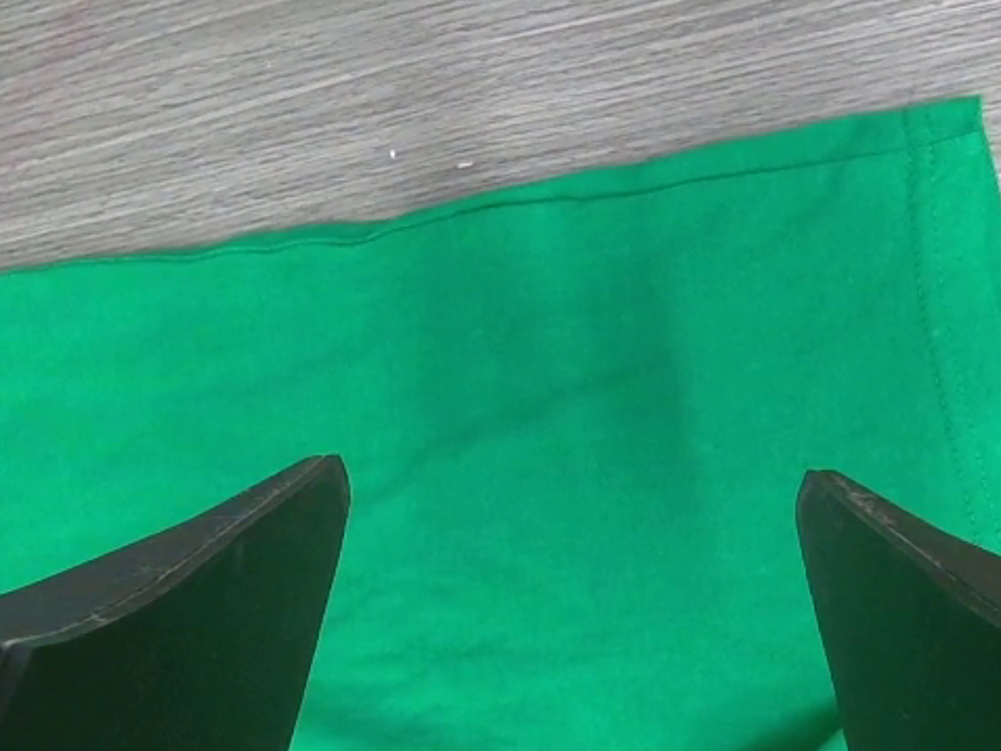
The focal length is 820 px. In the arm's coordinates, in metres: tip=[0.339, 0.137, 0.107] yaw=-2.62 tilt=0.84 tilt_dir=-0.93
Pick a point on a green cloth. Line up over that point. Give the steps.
Green cloth: pixel (576, 382)
Spot straight below the gripper: (611, 440)
Offset right in the image ~ -0.010 m
Offset up in the image ~ 0.016 m
Image right, in the arm's axes = (cos(yaw), sin(yaw)) = (cos(-2.62), sin(-2.62)) = (-0.867, -0.498)
Image up, in the arm's axes = (-sin(yaw), cos(yaw)) = (0.498, -0.867)
Move = offset right * image right + offset up * image up = -0.010 * (-0.867, -0.498) + 0.016 * (0.498, -0.867) = (0.017, -0.009) m
New position = tip + move = (0.339, 0.137) + (0.017, -0.009) = (0.356, 0.128) m
Length of the move = sqrt(0.017**2 + (-0.009)**2) = 0.019 m
Lined up to begin with (within 0.02 m)? 0.019 < 0.02, so yes
